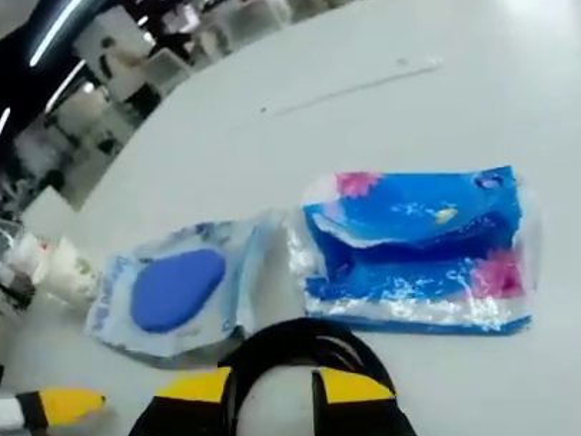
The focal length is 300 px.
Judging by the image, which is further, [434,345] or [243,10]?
[243,10]

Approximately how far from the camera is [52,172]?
11.523 ft

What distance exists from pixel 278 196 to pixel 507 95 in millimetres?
239

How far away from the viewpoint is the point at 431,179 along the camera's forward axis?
0.190 m

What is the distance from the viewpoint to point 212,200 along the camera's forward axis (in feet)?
1.023

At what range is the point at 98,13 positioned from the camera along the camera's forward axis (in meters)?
2.531

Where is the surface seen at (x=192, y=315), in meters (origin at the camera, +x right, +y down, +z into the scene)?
(-0.070, 0.070, 0.202)

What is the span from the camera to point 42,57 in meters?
2.752

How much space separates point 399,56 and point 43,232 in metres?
1.921

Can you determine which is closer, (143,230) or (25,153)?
(143,230)

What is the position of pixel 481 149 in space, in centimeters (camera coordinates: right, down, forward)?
(14.4, -5.2, 19.1)

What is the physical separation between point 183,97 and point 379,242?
2.579ft

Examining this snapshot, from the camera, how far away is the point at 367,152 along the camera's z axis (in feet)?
0.814

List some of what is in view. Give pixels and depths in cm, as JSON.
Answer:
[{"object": "crinkled blue tissue pack", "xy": [418, 250], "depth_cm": 15.0}]

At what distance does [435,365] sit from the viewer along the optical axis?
122mm

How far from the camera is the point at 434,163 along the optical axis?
0.205 metres

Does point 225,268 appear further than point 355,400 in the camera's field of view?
Yes

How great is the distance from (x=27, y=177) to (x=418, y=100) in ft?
16.376
